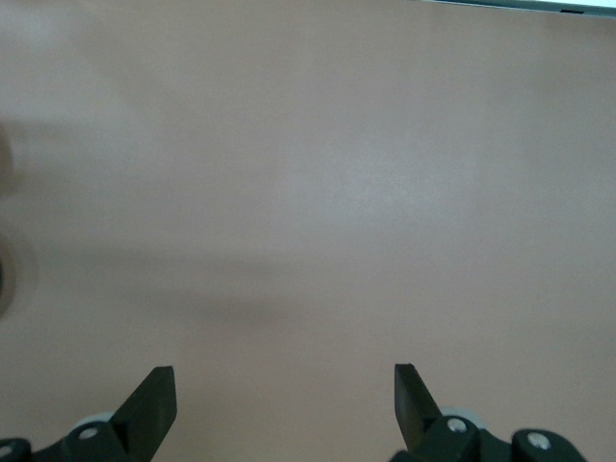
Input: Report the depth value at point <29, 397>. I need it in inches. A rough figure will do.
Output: 26 inches
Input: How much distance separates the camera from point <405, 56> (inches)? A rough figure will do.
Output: 25 inches
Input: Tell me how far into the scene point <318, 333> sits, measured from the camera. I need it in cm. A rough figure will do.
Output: 65 centimeters
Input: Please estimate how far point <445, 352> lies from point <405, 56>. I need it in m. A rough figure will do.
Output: 0.51 meters
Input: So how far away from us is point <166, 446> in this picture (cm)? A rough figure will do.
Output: 66 centimeters
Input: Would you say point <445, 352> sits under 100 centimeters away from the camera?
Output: yep
